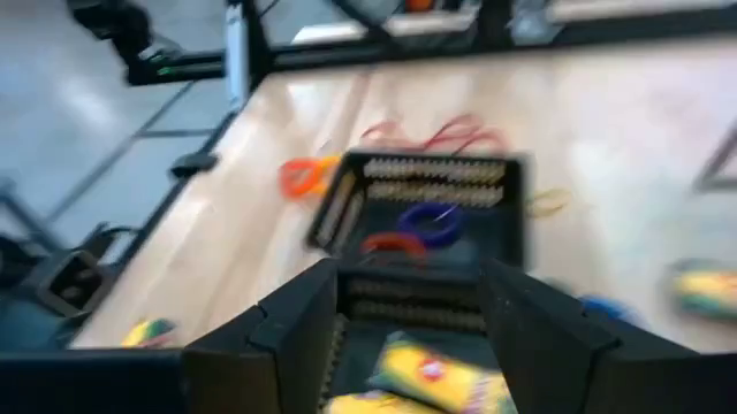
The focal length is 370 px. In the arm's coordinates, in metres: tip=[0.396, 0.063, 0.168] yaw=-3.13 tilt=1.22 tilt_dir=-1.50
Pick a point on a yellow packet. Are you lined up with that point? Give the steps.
Yellow packet: pixel (438, 376)
Going straight down, the gripper lands: below the picture
Error right in the picture ≈ 0.006 m
Error up in the picture ≈ 0.028 m
Picture right, in the arm's axes = (cos(yaw), sin(yaw)) = (cos(-3.13), sin(-3.13)) = (-1.000, -0.012)
Picture up, in the arm's axes = (-sin(yaw), cos(yaw)) = (0.012, -1.000)
Move = error right · picture right + error up · picture up = 0.006 · (-1.000, -0.012) + 0.028 · (0.012, -1.000) = (-0.006, -0.028) m
Target = tip + move = (0.396, 0.063) + (-0.006, -0.028) = (0.390, 0.035) m
Length of the move = √((-0.006)² + (-0.028)²) = 0.029 m
Lined up (within 0.02 m)? 0.029 ≥ 0.02, so no
